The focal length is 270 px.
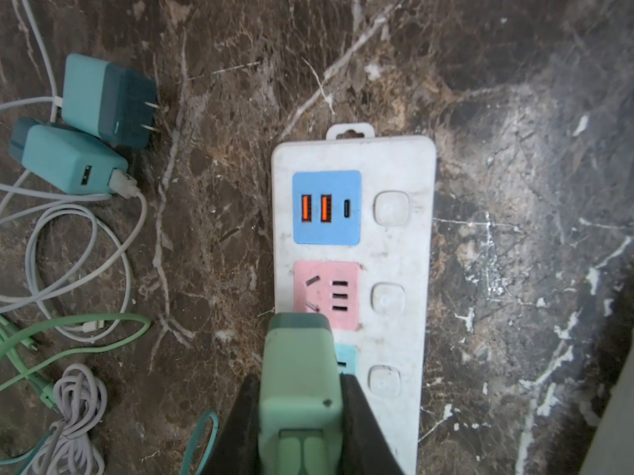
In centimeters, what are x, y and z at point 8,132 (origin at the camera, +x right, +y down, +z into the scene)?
(-24.2, -7.7, 19.1)

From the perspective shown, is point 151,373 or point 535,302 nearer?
point 535,302

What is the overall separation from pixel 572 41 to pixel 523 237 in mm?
89

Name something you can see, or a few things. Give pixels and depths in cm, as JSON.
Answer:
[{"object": "pink socket", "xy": [326, 288], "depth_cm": 13.8}]

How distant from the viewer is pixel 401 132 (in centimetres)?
15.0

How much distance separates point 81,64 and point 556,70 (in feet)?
0.83

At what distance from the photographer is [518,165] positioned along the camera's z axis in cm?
14.5

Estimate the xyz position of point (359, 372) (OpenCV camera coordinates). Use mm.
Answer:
(22, 67, 142)

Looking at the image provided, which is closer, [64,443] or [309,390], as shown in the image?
[309,390]

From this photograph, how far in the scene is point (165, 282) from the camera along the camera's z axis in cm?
18.7

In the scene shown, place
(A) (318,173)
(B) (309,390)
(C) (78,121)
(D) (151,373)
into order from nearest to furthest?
(B) (309,390), (A) (318,173), (C) (78,121), (D) (151,373)

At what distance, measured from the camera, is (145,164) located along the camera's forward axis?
0.18m

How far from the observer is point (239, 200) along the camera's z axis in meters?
0.17

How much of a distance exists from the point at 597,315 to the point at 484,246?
65 mm

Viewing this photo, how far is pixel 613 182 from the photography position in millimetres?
140

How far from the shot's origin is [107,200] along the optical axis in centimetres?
18.5

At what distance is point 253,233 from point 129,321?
0.12 meters

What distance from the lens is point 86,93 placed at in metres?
0.15
